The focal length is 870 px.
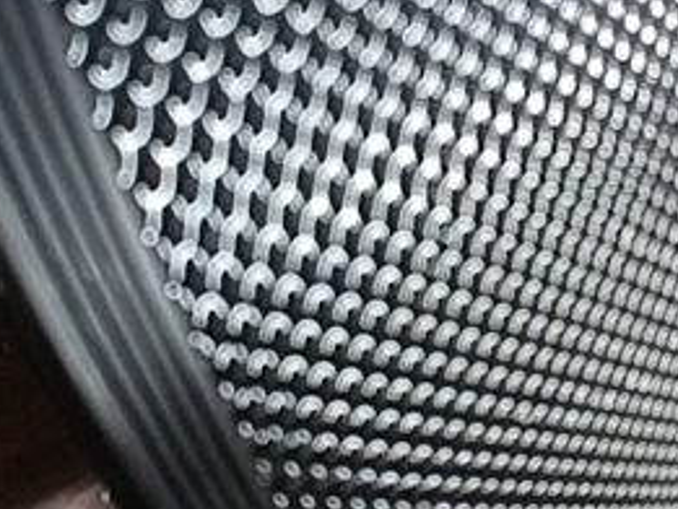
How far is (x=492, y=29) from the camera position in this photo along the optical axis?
68 millimetres

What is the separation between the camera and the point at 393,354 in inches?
2.77

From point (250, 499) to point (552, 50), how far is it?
44mm

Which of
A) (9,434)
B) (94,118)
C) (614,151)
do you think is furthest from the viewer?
(9,434)

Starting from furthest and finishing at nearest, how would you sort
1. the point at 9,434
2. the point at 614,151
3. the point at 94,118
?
1. the point at 9,434
2. the point at 614,151
3. the point at 94,118

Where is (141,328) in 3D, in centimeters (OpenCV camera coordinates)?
(-1.4, 0.5, 6.1)

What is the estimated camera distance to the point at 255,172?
0.06 meters

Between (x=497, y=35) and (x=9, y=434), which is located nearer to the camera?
(x=497, y=35)

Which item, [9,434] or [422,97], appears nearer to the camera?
[422,97]

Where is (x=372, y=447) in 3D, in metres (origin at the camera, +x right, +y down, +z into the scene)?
(0.003, 0.016, 0.072)

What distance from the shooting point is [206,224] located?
0.201ft

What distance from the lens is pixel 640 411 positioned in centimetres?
8.8

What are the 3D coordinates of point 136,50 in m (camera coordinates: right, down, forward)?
(-0.014, -0.013, 0.056)

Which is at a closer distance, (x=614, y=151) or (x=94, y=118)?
(x=94, y=118)

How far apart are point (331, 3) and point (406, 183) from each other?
1.5 cm

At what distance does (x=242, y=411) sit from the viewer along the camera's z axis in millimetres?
66

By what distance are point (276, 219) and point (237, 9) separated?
0.01m

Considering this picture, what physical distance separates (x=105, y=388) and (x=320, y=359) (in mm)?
17

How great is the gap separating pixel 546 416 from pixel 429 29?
0.126 feet

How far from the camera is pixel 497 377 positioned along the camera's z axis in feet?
0.25

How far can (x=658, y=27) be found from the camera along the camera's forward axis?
7.6cm

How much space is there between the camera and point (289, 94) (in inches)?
2.43
